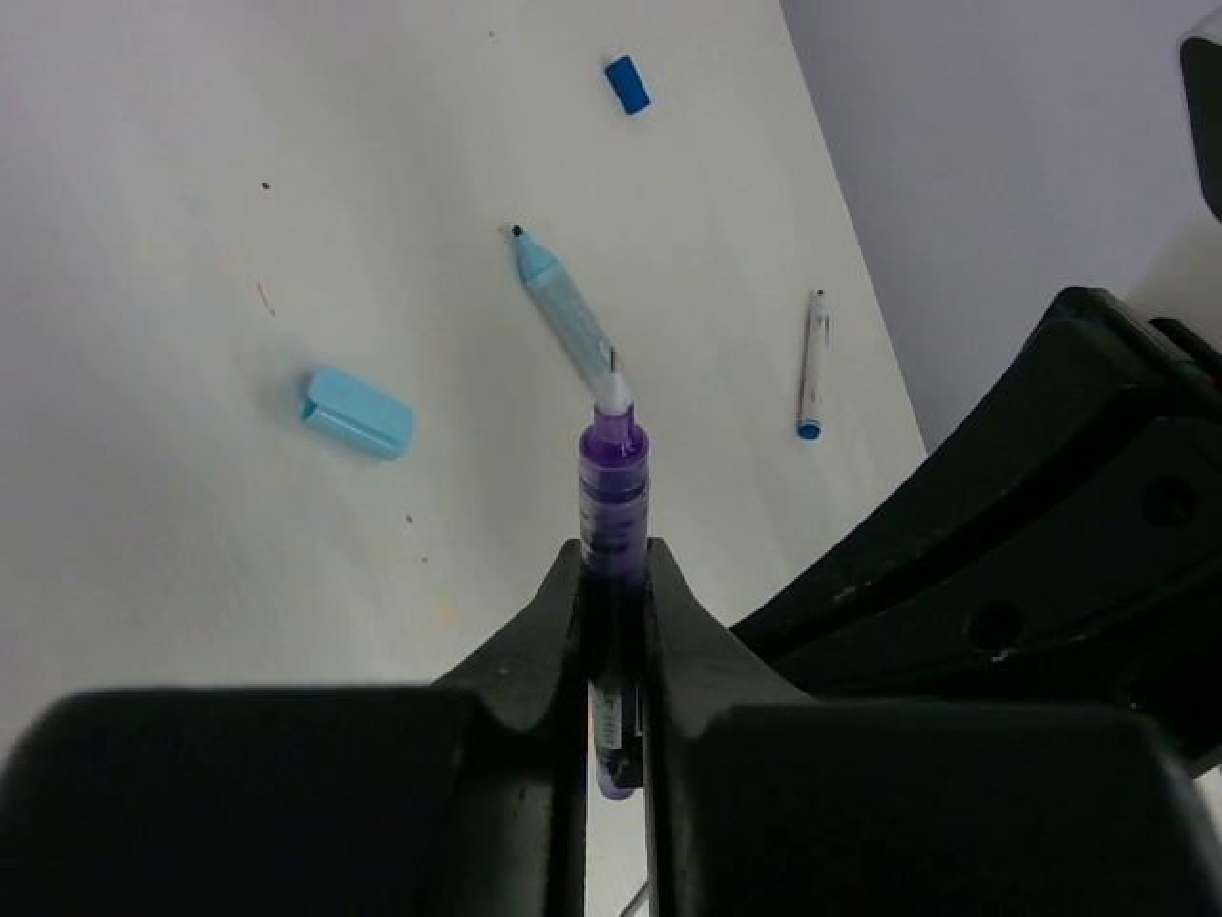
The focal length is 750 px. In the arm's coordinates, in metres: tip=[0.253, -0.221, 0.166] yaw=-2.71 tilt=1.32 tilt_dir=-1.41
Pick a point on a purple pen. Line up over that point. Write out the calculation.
Purple pen: pixel (611, 478)
Spot straight below the gripper: (281, 621)
Error right in the image ≈ -0.036 m (measured parallel to the ground, though from here the point appears right of the landing spot)
Error up in the image ≈ 0.001 m
Image right, in the arm's axes = (cos(yaw), sin(yaw)) = (cos(-2.71), sin(-2.71)) = (-0.908, -0.418)
Image up, in the arm's axes = (-sin(yaw), cos(yaw)) = (0.418, -0.908)
Move = error right × image right + error up × image up = -0.036 × (-0.908, -0.418) + 0.001 × (0.418, -0.908) = (0.033, 0.014) m
Goal = tip + move = (0.253, -0.221) + (0.033, 0.014) = (0.286, -0.207) m
Length of the move = √(0.033² + 0.014²) = 0.036 m
Lined up before the move (within 0.02 m)? 0.036 ≥ 0.02, so no
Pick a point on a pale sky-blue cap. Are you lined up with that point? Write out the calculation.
Pale sky-blue cap: pixel (356, 411)
Spot straight below the gripper: (281, 621)
Error right in the image ≈ 0.011 m
Error up in the image ≈ 0.076 m
Image right, in the arm's axes = (cos(yaw), sin(yaw)) = (cos(-2.71), sin(-2.71)) = (-0.908, -0.418)
Image up, in the arm's axes = (-sin(yaw), cos(yaw)) = (0.418, -0.908)
Move = error right × image right + error up × image up = 0.011 × (-0.908, -0.418) + 0.076 × (0.418, -0.908) = (0.022, -0.074) m
Goal = tip + move = (0.253, -0.221) + (0.022, -0.074) = (0.275, -0.295) m
Length of the move = √(0.022² + (-0.074)²) = 0.077 m
Lined up (within 0.02 m)? 0.077 ≥ 0.02, so no
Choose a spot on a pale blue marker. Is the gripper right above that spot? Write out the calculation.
Pale blue marker: pixel (560, 314)
Spot straight below the gripper: (281, 621)
Error right in the image ≈ 0.113 m
Error up in the image ≈ 0.159 m
Image right, in the arm's axes = (cos(yaw), sin(yaw)) = (cos(-2.71), sin(-2.71)) = (-0.908, -0.418)
Image up, in the arm's axes = (-sin(yaw), cos(yaw)) = (0.418, -0.908)
Move = error right × image right + error up × image up = 0.113 × (-0.908, -0.418) + 0.159 × (0.418, -0.908) = (-0.036, -0.192) m
Goal = tip + move = (0.253, -0.221) + (-0.036, -0.192) = (0.217, -0.413) m
Length of the move = √((-0.036)² + (-0.192)²) = 0.195 m
Lined up (within 0.02 m)? 0.195 ≥ 0.02, so no
